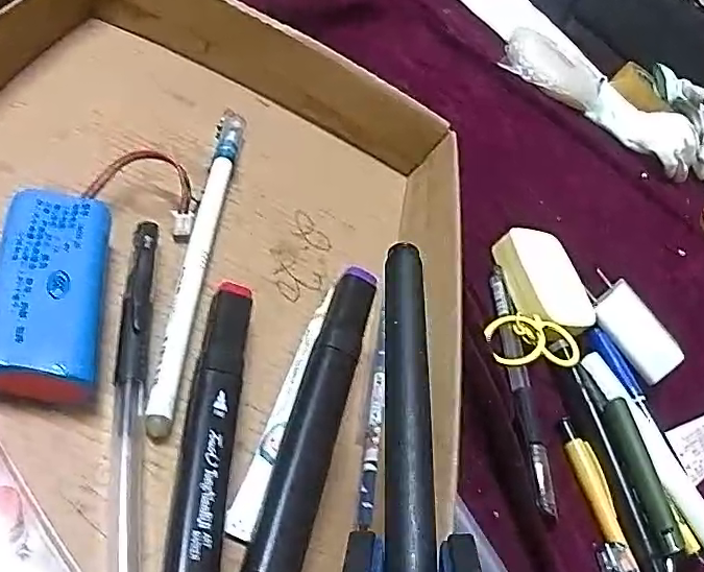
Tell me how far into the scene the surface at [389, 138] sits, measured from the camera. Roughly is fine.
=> 329 mm.
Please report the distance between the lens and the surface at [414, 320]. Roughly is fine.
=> 160 mm.
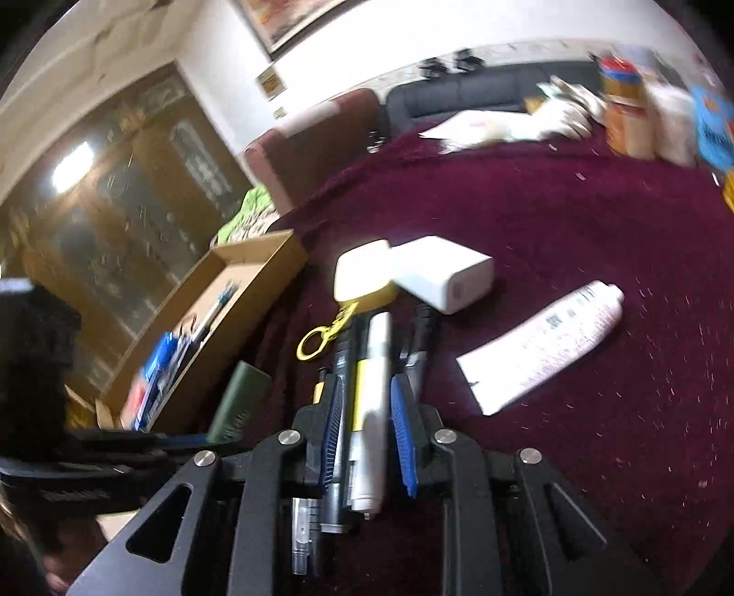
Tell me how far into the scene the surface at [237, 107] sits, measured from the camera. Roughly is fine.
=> 2166 mm.
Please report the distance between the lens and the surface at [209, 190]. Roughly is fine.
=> 2634 mm.
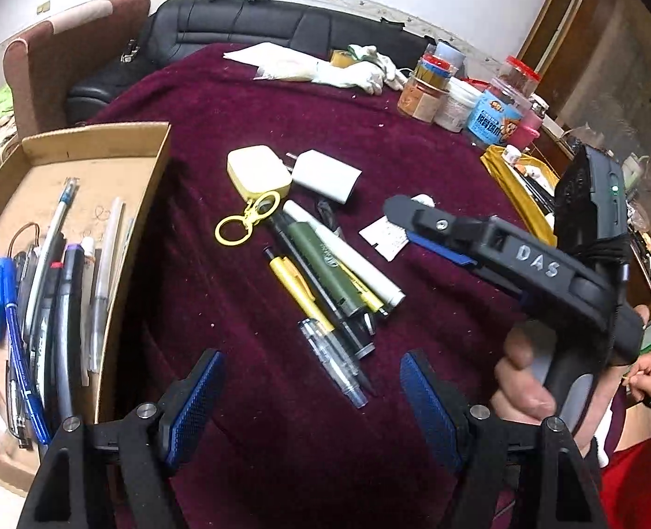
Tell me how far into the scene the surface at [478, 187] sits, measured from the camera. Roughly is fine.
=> 406 mm.
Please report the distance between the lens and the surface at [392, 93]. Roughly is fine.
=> 558 mm.
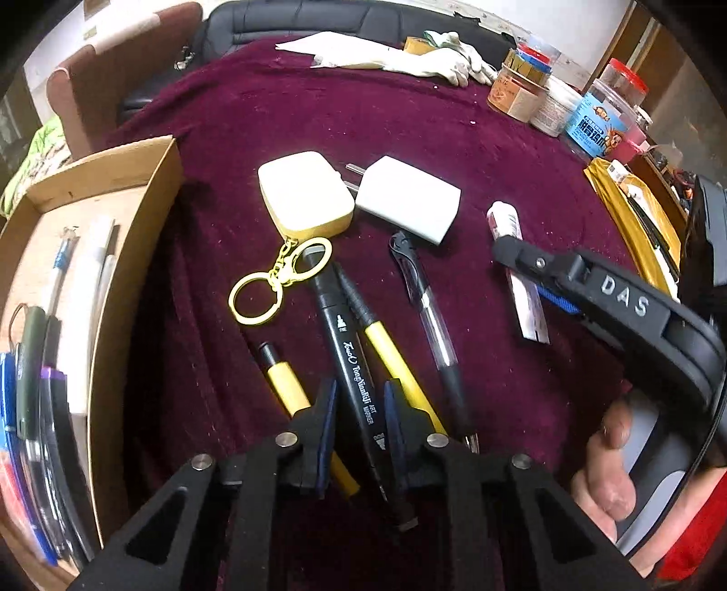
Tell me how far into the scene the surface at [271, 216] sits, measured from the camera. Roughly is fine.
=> 158 mm.
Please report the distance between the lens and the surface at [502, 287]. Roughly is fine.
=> 171 mm.
